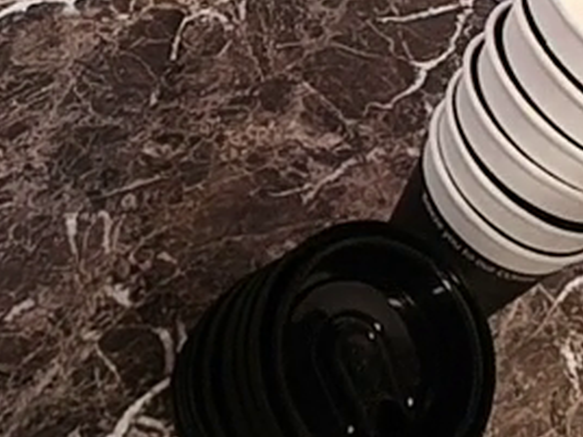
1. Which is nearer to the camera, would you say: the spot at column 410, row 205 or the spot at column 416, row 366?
the spot at column 416, row 366
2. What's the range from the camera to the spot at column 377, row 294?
25.4 centimeters
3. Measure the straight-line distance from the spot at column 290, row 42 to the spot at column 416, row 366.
27.1 centimeters
